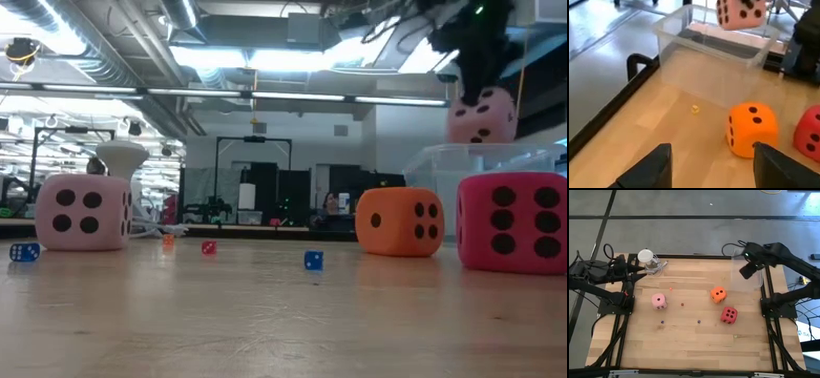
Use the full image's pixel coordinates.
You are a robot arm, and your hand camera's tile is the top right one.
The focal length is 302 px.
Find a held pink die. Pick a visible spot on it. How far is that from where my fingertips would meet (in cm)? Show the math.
Where the fingertips would meet: at (710, 157), depth ≈ 11.0 cm
Held pink die: at (739, 8), depth ≈ 57.0 cm
Forward = object depth − fingertip depth = 57.0 − 11.0 = 46.0 cm
Right of the fingertips ≈ 9.8 cm
Down from the fingertips ≈ -20.1 cm
Distance = √(forward² + right² + down²) = √(46.0² + 9.8² + (-20.1)²) = 51.1 cm
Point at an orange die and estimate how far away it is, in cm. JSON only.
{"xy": [753, 127], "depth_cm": 53.3}
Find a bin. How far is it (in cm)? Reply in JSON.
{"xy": [707, 32], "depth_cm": 79.0}
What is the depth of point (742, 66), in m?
0.606
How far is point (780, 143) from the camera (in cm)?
60.8
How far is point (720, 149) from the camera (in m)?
0.590
